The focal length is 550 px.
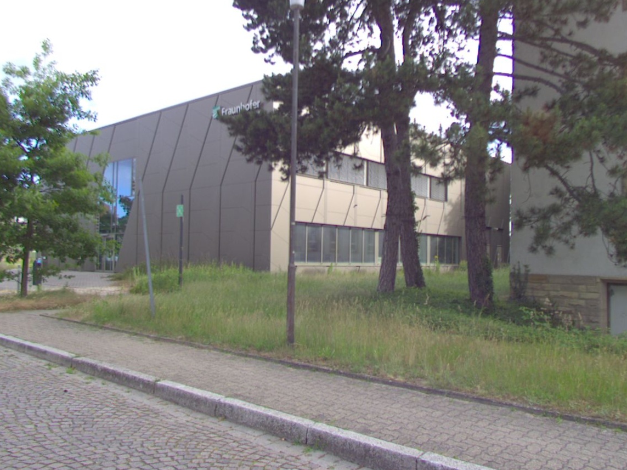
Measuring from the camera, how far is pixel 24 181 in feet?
49.9

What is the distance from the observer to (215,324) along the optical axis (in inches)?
379

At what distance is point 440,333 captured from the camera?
932cm

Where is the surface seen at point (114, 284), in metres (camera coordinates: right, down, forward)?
(-9.80, 2.37, 26.93)

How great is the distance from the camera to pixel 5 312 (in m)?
13.3

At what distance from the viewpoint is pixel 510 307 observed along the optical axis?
55.2 feet

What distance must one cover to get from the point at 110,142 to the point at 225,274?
18216 millimetres

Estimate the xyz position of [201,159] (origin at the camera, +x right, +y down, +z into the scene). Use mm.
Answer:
(-6303, -4118, 30606)

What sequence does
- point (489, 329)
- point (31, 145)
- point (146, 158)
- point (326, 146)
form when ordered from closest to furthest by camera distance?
1. point (489, 329)
2. point (326, 146)
3. point (31, 145)
4. point (146, 158)

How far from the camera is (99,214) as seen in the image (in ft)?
53.3

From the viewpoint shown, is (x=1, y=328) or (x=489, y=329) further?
(x=1, y=328)

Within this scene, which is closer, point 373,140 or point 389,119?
point 389,119

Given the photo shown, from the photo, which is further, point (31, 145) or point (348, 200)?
point (348, 200)

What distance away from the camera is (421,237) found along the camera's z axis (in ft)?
59.9

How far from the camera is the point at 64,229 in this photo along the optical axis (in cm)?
1486

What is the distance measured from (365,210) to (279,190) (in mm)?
7343

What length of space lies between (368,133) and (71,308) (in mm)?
9077

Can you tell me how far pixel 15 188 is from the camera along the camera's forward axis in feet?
47.0

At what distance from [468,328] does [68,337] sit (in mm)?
6891

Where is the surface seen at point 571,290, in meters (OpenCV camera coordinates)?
(8.19, 1.73, 17.41)

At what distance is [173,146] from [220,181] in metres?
5.03

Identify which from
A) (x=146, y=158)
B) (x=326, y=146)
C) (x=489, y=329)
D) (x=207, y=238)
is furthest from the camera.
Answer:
(x=146, y=158)

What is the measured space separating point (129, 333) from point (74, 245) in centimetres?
805
